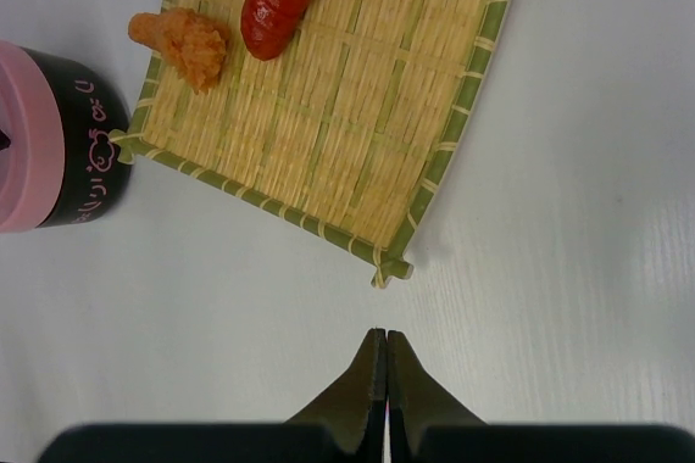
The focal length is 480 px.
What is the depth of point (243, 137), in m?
0.290
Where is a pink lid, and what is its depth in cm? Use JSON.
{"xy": [31, 166], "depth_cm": 28.2}
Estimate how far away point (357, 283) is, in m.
0.282
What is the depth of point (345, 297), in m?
0.287
